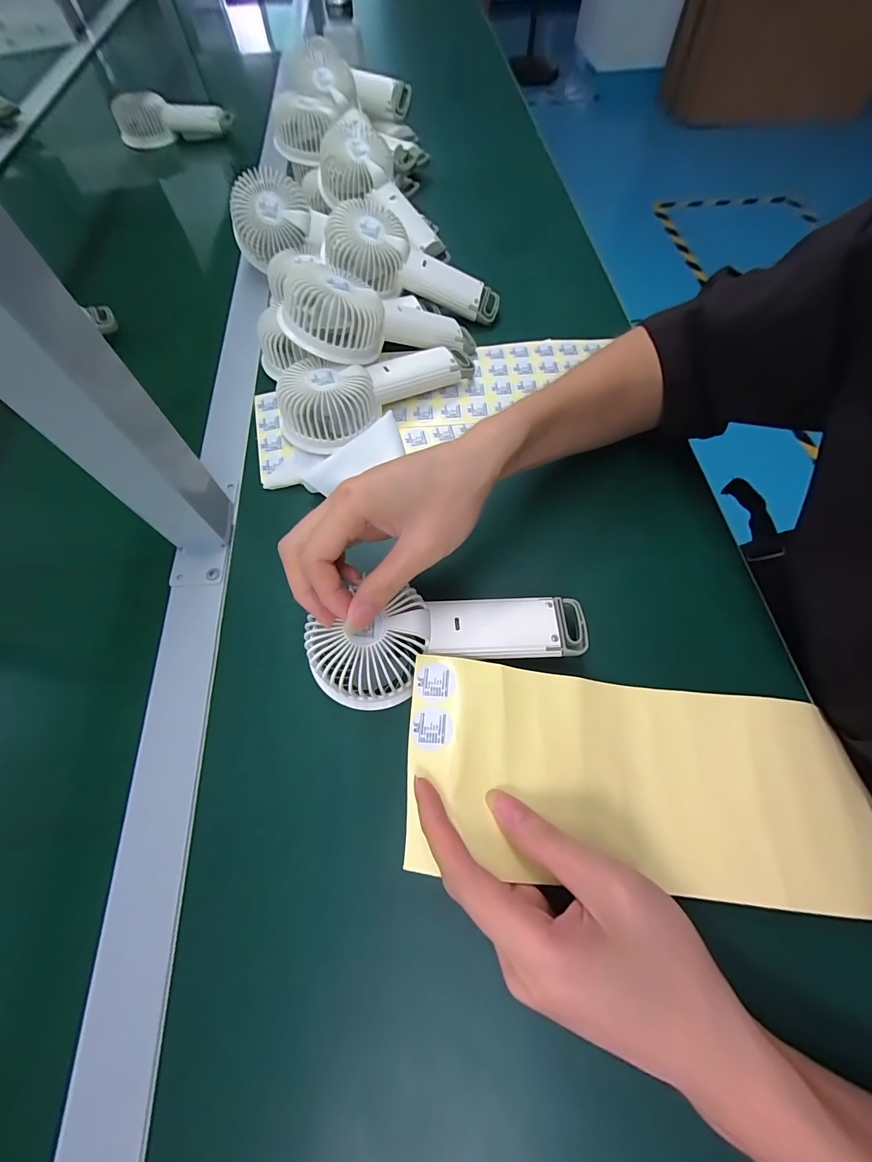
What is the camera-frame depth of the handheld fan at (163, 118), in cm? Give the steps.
Edges: (114, 120), (233, 120)
True span across the line of sight ≈ 19.0 cm
Apparent span = 233 - 114 = 119 px
Focal length ≈ 400 px
Distance = focal length · true span / apparent span = 400 · 19.0 / 119 = 63.9 cm
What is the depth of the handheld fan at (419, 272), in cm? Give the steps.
Edges: (328, 216), (496, 317)
True span across the line of sight ≈ 20.5 cm
Apparent span = √((496 - 328)² + (317 - 216)²) = 196 px
Distance = focal length · true span / apparent span = 400 · 20.5 / 196 = 41.8 cm
